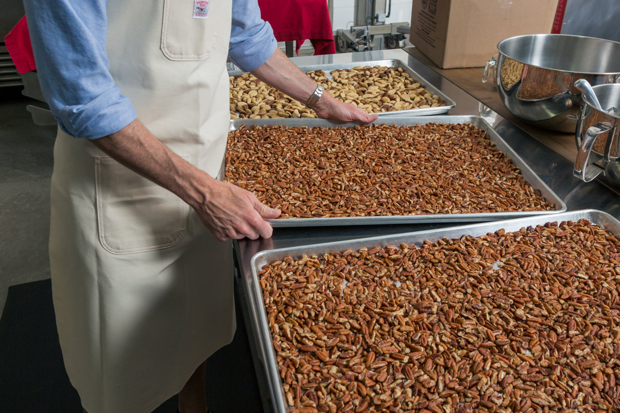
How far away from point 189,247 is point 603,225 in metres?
1.00

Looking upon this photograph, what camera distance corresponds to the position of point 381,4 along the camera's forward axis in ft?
15.4

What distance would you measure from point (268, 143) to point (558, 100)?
871 millimetres

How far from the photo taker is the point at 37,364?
195 centimetres

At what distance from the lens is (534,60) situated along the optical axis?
171cm

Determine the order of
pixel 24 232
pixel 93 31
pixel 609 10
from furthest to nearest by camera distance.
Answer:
1. pixel 24 232
2. pixel 609 10
3. pixel 93 31

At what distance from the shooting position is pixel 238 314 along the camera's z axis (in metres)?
2.19

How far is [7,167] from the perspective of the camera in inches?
138

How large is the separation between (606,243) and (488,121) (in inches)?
27.9

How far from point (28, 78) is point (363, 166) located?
10.5 feet

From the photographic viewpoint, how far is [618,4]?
1.97 metres

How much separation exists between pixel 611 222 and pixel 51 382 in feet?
6.65

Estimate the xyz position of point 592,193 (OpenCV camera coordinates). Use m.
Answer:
(0.75, -0.03, 1.23)

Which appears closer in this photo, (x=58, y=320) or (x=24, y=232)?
(x=58, y=320)

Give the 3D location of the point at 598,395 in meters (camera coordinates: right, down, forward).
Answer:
(0.46, 0.30, 0.74)

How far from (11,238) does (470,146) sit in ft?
8.90

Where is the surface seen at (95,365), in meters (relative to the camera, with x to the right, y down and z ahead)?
(-0.54, 0.40, 1.18)

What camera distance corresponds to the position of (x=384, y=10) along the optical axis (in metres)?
4.72

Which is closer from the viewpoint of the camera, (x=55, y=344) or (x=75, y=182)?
(x=75, y=182)

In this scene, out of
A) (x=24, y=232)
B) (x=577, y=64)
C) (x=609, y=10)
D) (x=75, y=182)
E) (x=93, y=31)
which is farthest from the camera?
(x=24, y=232)

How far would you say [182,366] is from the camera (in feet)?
4.30

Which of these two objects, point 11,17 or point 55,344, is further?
point 11,17

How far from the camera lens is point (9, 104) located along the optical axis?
4434 mm
